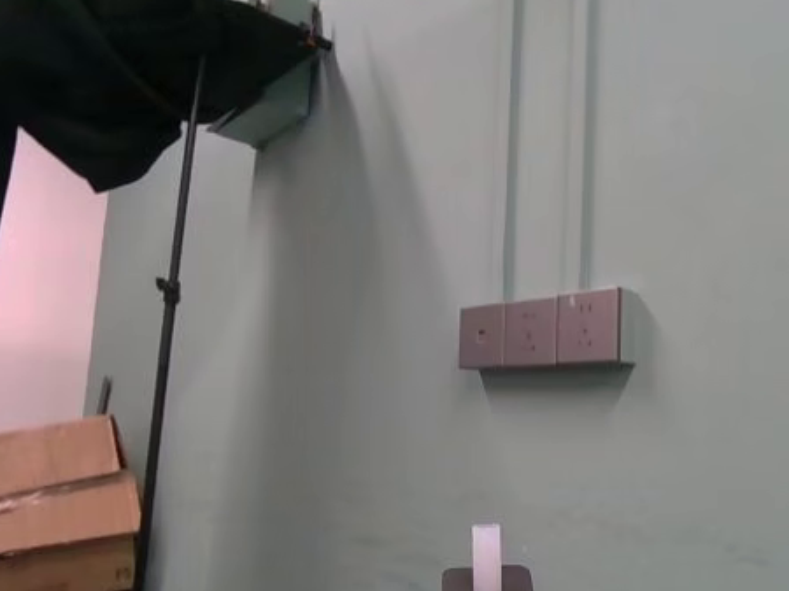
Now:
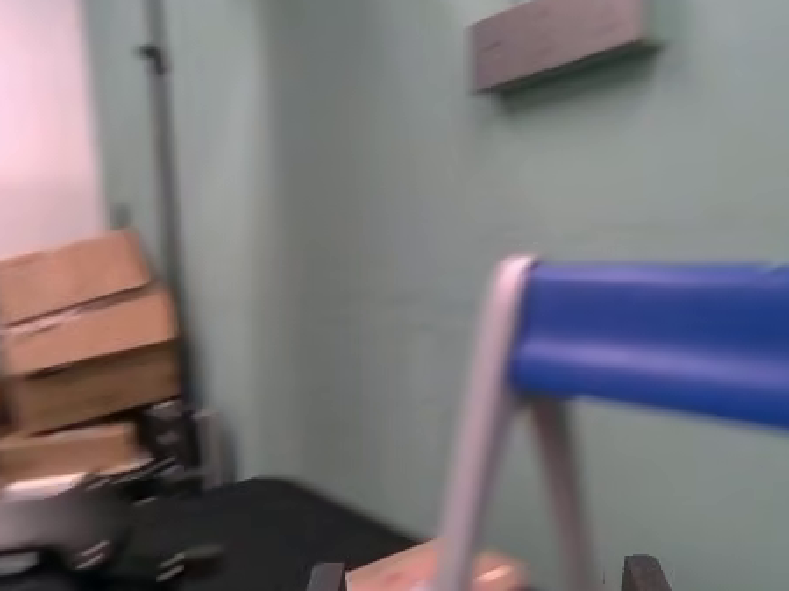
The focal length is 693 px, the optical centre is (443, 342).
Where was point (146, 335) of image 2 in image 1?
[108, 526]
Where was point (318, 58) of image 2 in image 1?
[321, 297]
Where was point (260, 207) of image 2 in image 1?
[245, 418]
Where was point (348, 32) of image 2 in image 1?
[352, 282]
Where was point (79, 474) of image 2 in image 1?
out of view
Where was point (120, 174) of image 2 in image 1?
[114, 351]
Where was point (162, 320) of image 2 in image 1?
[127, 511]
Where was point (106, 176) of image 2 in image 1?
[100, 349]
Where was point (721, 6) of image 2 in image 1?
[685, 346]
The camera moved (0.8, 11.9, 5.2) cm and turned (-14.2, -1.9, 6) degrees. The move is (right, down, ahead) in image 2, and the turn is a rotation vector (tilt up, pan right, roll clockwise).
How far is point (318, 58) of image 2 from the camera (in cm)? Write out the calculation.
In image 1: (321, 297)
Lens distortion: small
Without the rotation = (321, 297) rotated by (14.2, 1.9, -6) degrees = (326, 132)
Shift in y = 132 - 58 = 74 px
Pixels from centre = 132 - 342 = -210 px
Depth = (focal length * move down - pixels from centre * move ahead) / shift = (693 * 11.9 - (-210) * 5.2) / 74 = (8246.7 - (-1092)) / 74 = 9338.7 / 74 = 126.2 cm
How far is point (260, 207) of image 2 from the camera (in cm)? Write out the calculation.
In image 1: (245, 418)
Lens distortion: small
Without the rotation = (245, 418) rotated by (14.2, 1.9, -6) degrees = (270, 265)
Shift in y = 265 - 207 = 58 px
Pixels from centre = 265 - 342 = -77 px
Depth = (focal length * move down - pixels from centre * move ahead) / shift = (693 * 11.9 - (-77) * 5.2) / 58 = (8246.7 - (-400.4)) / 58 = 8647.1 / 58 = 149.1 cm
